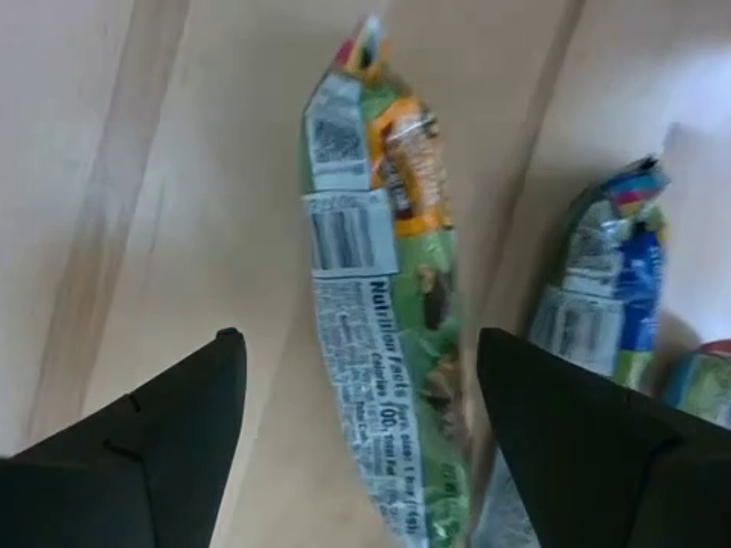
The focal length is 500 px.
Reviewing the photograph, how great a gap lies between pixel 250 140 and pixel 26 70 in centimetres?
5.1

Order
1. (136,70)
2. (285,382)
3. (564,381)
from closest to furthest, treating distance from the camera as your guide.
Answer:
(564,381)
(136,70)
(285,382)

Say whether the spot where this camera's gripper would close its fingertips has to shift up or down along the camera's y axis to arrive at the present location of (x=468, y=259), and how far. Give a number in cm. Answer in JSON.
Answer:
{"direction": "up", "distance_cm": 2.2}

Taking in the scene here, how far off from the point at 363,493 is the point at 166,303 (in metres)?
0.08

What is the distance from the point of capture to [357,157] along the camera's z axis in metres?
0.10

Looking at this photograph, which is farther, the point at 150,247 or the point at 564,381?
the point at 150,247

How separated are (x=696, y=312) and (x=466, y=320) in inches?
3.05

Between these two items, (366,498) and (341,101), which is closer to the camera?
(341,101)

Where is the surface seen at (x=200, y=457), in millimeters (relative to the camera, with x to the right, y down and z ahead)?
(-25, 28, 74)

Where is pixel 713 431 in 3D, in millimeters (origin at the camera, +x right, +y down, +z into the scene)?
(45, 20, 67)

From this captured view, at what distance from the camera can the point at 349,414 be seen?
0.12m

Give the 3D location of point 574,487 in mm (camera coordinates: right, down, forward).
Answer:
(31, 32, 76)

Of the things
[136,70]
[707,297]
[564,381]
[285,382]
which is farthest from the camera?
[707,297]

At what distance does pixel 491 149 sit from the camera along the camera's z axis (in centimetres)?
13.5

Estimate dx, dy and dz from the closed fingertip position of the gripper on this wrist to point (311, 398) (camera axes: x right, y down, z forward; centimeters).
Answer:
(-1.7, 1.6, 2.5)

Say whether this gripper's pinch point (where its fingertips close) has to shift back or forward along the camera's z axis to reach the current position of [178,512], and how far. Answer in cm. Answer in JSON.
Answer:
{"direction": "back", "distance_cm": 4.4}

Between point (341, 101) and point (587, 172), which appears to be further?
point (587, 172)

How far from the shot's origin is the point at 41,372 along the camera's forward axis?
0.12 metres

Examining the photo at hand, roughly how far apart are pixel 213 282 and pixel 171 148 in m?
0.03

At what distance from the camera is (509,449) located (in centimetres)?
9.5

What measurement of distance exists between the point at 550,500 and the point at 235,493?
3.43 inches

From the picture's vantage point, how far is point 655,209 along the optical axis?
0.13 metres

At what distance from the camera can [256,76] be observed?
11.7cm

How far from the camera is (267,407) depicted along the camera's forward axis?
0.13 metres

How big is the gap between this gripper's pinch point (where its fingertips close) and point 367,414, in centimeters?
1.6

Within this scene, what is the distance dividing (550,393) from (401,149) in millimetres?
53

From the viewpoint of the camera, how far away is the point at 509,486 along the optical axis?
0.14 meters
